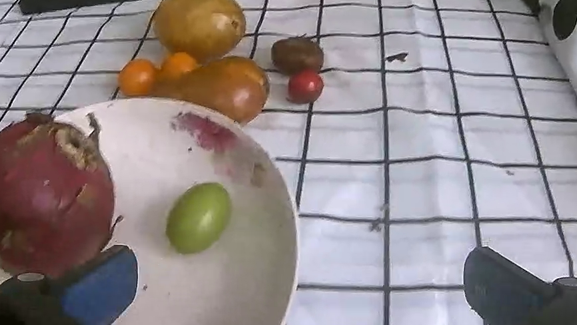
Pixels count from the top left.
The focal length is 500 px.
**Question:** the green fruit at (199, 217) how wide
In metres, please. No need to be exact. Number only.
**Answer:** 0.04

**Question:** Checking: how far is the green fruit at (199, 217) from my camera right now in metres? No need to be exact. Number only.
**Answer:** 0.23

